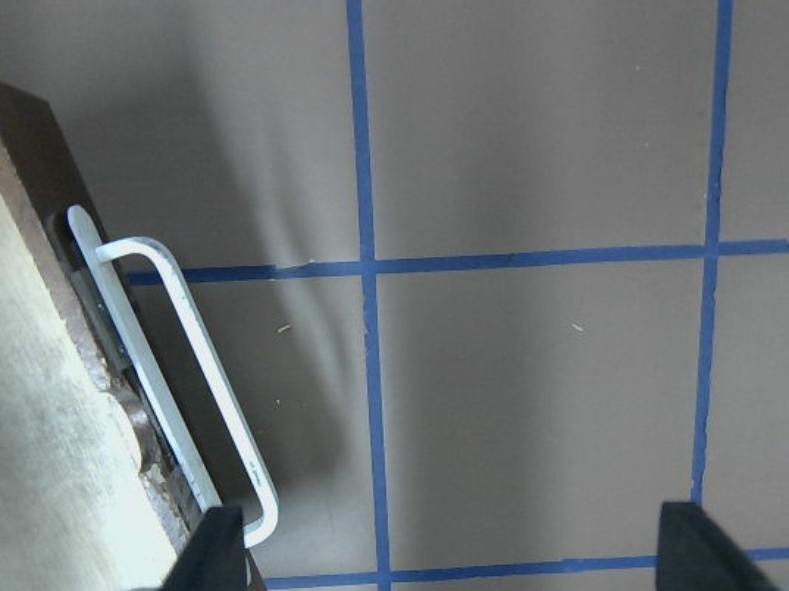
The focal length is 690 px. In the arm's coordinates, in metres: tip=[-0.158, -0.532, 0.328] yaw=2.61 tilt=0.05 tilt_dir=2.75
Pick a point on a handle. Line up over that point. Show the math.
Handle: pixel (97, 253)
Where the gripper would land: (406, 313)
Gap right in the picture ≈ -0.144 m
Gap up in the picture ≈ 0.053 m
Picture right, in the arm's axes = (cos(yaw), sin(yaw)) = (cos(2.61), sin(2.61)) = (-0.862, 0.507)
Picture up, in the arm's axes = (-sin(yaw), cos(yaw)) = (-0.507, -0.862)
Move = gap right × picture right + gap up × picture up = -0.144 × (-0.862, 0.507) + 0.053 × (-0.507, -0.862) = (0.097, -0.119) m
New position = tip + move = (-0.158, -0.532) + (0.097, -0.119) = (-0.061, -0.651) m
Distance to move = √(0.097² + (-0.119)²) = 0.154 m
Lined up before the move (within 0.02 m)? 0.154 ≥ 0.02, so no
